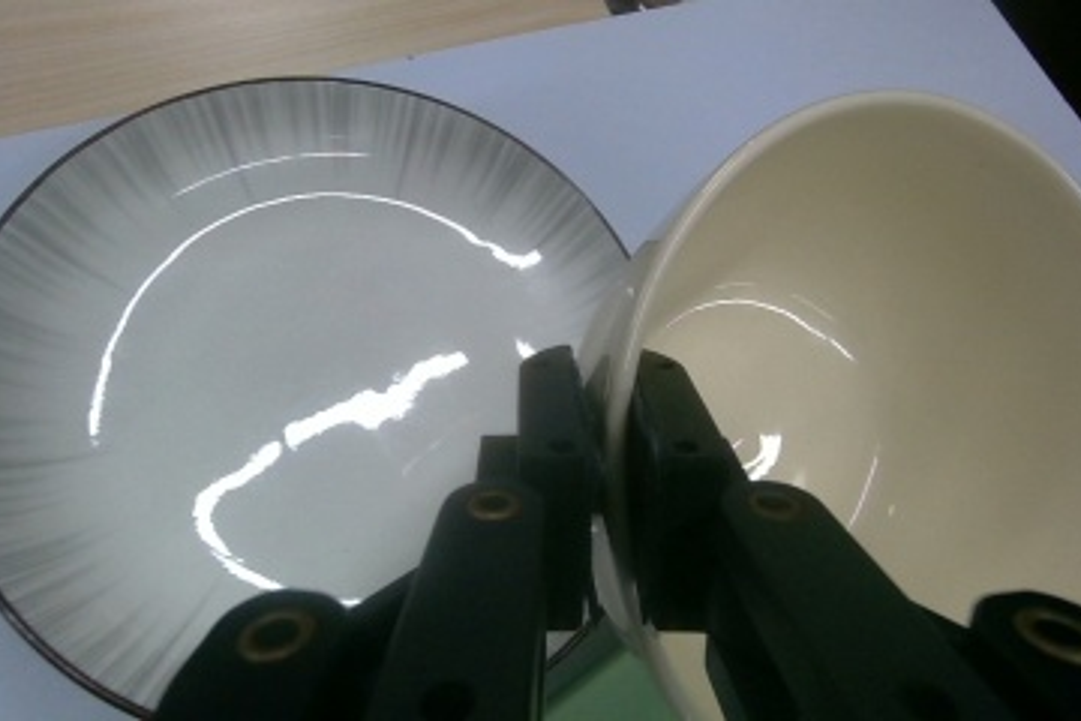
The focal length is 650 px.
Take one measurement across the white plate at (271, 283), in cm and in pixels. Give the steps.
Actual size ≈ 16.8 cm
Edge pixels: (28, 639), (422, 98)
Apparent size = √((422 − 28)² + (639 − 98)²) = 669 px
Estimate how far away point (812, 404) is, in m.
0.168
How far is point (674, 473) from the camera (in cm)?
7.4
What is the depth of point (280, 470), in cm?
18.0
